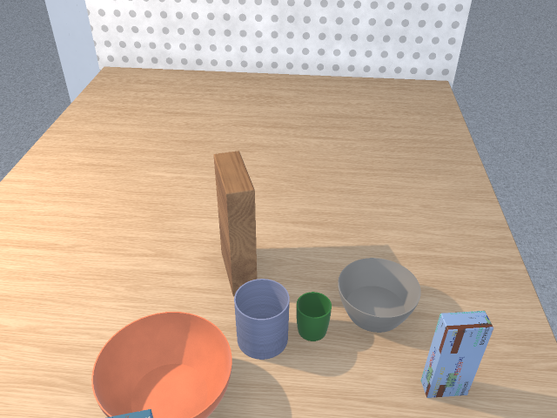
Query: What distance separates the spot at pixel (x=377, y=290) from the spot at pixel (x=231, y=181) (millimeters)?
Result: 220
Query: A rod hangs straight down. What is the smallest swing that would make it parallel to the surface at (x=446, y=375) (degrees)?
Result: 0
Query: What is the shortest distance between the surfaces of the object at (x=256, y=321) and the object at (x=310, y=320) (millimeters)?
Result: 9
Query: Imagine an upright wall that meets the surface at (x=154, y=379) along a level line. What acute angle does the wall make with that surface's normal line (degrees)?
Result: 0
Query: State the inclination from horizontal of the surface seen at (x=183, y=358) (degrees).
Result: 47
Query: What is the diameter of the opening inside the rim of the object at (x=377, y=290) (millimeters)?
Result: 88
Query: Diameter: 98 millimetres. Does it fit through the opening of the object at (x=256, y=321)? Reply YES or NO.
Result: NO
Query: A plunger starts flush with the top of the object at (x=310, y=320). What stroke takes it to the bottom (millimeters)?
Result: 37
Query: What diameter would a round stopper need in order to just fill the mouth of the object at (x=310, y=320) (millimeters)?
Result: 34
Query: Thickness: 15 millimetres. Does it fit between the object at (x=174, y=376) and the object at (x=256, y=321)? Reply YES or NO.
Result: YES
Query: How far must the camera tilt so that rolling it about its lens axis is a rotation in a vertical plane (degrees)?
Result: 38
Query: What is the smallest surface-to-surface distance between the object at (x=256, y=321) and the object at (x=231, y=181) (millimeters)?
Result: 40
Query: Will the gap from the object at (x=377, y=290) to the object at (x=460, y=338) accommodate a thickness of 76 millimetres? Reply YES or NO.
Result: NO
